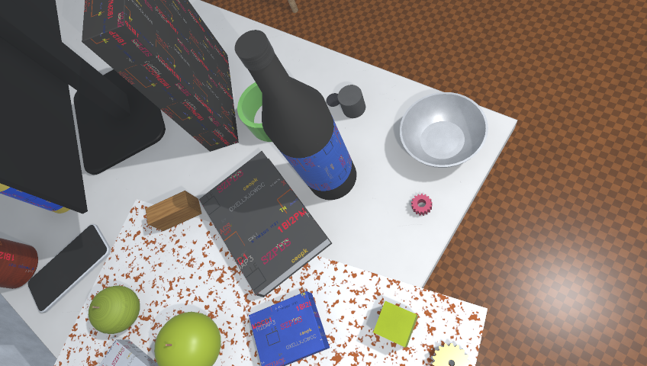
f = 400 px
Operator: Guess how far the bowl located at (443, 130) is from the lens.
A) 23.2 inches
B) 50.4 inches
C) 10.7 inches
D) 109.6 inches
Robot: A) 23.2 inches
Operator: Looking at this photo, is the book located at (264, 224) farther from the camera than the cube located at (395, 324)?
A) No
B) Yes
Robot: B) Yes
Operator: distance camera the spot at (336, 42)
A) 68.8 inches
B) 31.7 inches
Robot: A) 68.8 inches
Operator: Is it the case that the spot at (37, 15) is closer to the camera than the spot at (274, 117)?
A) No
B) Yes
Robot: A) No
